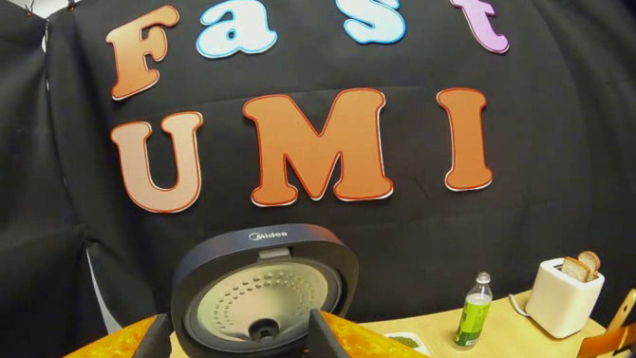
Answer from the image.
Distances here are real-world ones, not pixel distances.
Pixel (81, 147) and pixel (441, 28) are 124.2 cm apart.
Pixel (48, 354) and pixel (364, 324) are 97.4 cm apart.
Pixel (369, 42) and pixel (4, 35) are 119.8 cm apart.
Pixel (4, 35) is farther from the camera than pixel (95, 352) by 40.7 cm.
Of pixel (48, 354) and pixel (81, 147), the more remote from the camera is pixel (81, 147).
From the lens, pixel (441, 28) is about 76.3 cm away.
